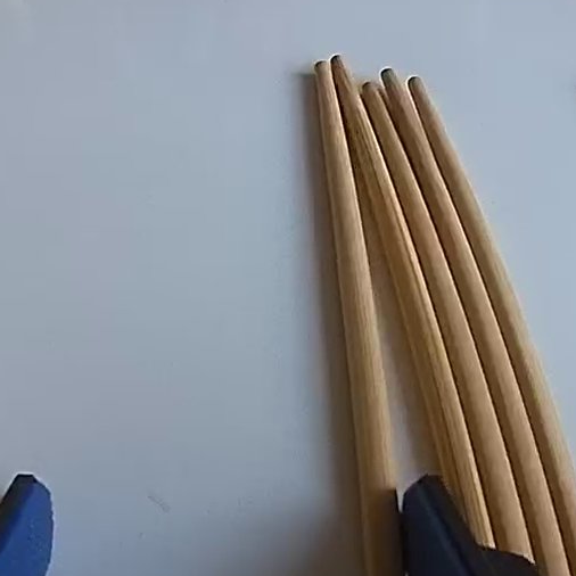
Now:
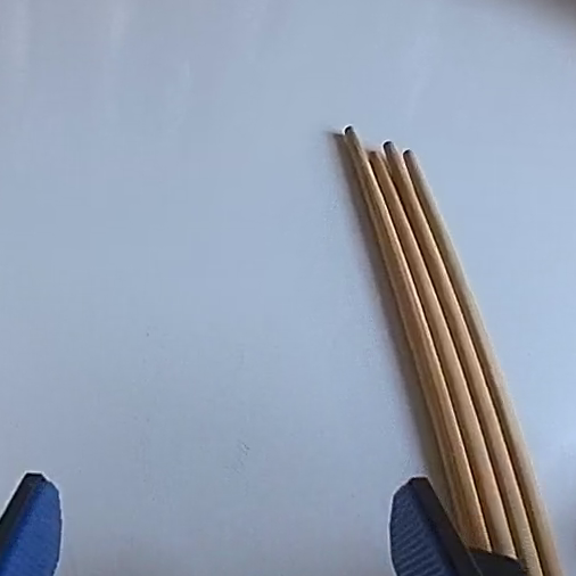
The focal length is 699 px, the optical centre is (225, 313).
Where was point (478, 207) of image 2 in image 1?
[514, 145]
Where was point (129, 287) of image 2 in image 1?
[29, 295]
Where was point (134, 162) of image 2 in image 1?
[56, 134]
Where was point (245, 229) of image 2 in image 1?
[188, 203]
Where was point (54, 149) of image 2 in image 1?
out of view
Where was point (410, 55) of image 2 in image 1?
out of view
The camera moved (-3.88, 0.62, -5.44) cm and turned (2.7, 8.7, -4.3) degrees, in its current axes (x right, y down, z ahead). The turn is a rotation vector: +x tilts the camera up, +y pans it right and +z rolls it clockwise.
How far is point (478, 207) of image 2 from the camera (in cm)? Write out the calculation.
Same point in image 1: (514, 145)
Lens distortion: too large to triangulate
Depth by eye: about 24.8 cm
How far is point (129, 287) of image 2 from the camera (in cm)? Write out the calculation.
Same point in image 1: (29, 295)
Lens distortion: too large to triangulate
Depth by eye: about 19.9 cm
